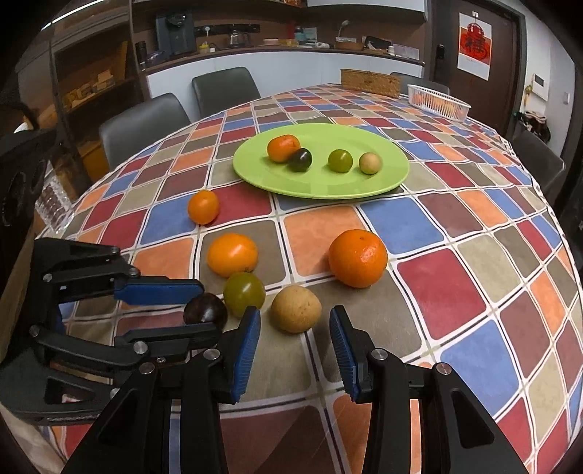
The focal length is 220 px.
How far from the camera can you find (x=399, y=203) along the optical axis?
8.39 inches

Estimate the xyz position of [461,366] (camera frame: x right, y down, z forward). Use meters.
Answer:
(0.112, 0.077, 0.105)

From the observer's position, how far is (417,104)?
2.004ft

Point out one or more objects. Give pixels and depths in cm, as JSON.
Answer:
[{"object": "tan round fruit", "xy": [296, 309], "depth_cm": 12.1}, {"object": "large orange mandarin", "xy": [357, 257], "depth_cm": 13.3}]

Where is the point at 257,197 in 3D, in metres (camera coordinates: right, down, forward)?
(-0.039, -0.056, 0.228)

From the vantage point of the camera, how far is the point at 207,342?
4.54 inches

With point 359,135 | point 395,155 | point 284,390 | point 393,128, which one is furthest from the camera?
point 393,128

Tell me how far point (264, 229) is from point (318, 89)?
854mm

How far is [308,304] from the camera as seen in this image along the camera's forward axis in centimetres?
12.3

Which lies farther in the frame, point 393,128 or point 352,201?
point 393,128

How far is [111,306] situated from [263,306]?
140 mm

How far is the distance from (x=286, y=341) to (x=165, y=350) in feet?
0.232

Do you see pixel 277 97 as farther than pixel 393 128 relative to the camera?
Yes

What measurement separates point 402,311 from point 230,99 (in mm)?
1199

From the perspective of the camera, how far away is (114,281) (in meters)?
0.103

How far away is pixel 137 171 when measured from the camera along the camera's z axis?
1.055ft

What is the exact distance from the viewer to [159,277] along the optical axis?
12.3cm

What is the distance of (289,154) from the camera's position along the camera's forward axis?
24.6cm
